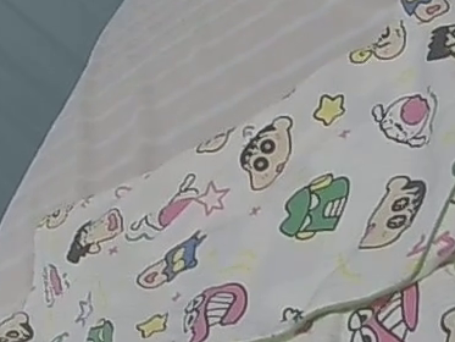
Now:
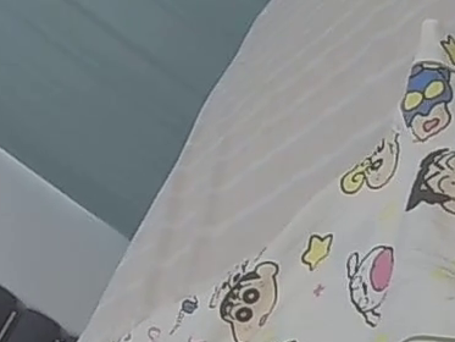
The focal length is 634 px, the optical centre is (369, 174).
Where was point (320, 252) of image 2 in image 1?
[333, 110]
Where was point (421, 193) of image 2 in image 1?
[441, 54]
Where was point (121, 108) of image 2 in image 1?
out of view
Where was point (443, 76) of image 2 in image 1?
out of view
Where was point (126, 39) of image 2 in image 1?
out of view
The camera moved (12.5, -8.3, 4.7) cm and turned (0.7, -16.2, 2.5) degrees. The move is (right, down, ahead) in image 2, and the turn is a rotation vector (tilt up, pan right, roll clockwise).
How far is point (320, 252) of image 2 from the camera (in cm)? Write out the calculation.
Same point in image 1: (333, 110)
Lens distortion: small
With the camera's turn undone = (333, 110) rotated by (-0.7, 16.2, -2.5) degrees = (512, 114)
Parallax in x = 512 - 320 = 192 px
Pixels from centre = 512 - 369 = 143 px
Depth = (focal length * move right - pixels from centre * move ahead) / parallax = (634 * 12.5 - 143 * 4.7) / 192 = (7925 - 672.1) / 192 = 7252.9 / 192 = 37.8 cm
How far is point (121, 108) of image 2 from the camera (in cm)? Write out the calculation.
Same point in image 1: out of view, so can't triangulate
Estimated depth ~ 205.1 cm
